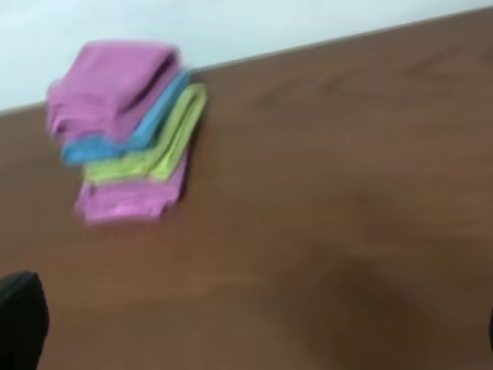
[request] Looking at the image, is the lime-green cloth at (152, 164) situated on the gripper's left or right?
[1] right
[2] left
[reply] [2] left
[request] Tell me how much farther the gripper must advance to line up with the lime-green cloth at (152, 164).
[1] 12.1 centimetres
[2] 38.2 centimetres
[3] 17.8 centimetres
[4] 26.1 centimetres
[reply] [2] 38.2 centimetres
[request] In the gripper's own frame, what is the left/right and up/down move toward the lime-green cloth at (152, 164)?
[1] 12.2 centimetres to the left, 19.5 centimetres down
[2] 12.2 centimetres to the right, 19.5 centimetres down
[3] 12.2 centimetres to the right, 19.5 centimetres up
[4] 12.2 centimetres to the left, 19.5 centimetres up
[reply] [1] 12.2 centimetres to the left, 19.5 centimetres down
